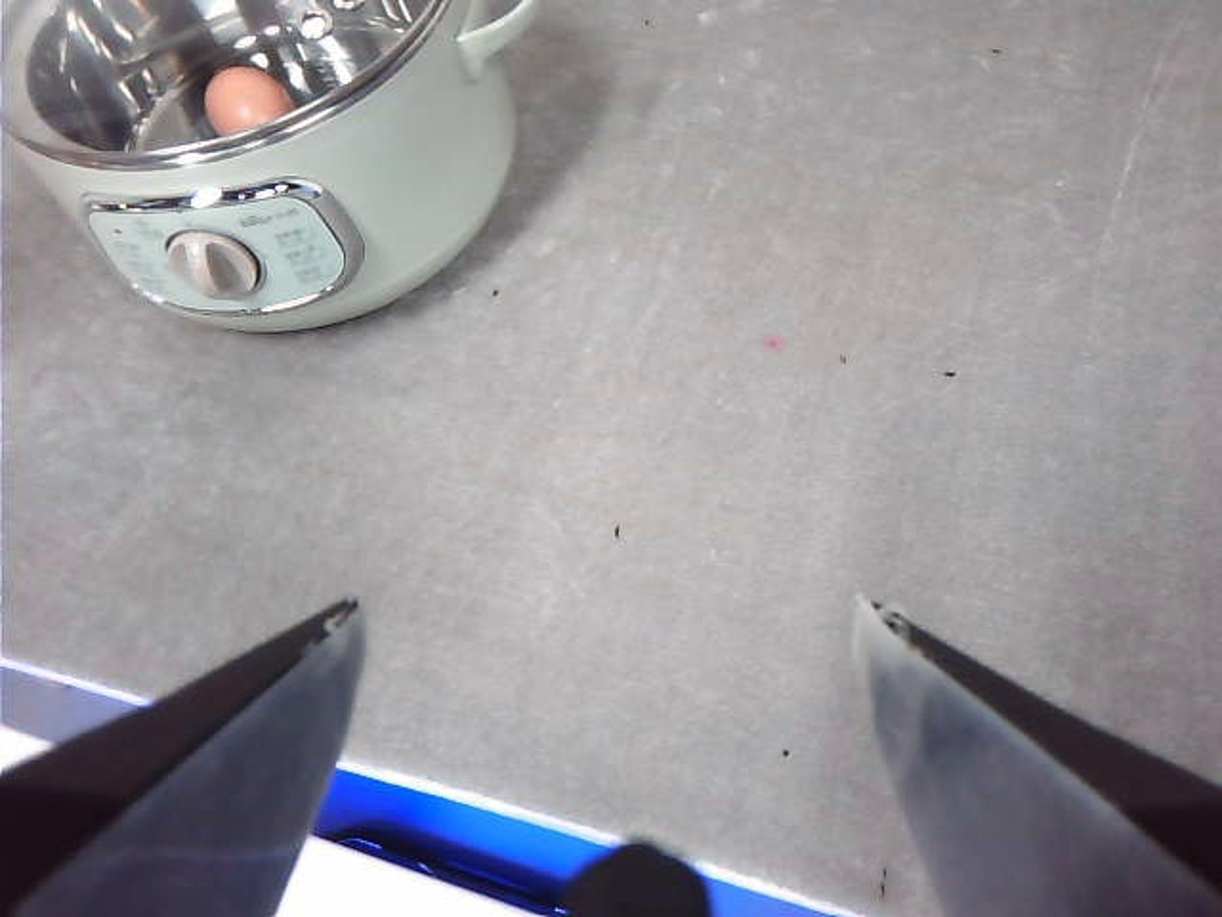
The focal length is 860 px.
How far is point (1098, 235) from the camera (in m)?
0.461
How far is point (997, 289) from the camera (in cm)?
45.1
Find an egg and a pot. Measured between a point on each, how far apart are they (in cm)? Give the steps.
Egg: pixel (249, 94), depth ≈ 45.2 cm
Pot: pixel (258, 172), depth ≈ 36.7 cm
Offset in the image plane ≈ 8.0 cm
Depth offset = 45.2 − 36.7 = 8.5 cm
Total distance = √(offset in the image plane² + depth offset²) = √(8.0² + 8.5²) = 11.7 cm
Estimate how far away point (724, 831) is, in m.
0.345
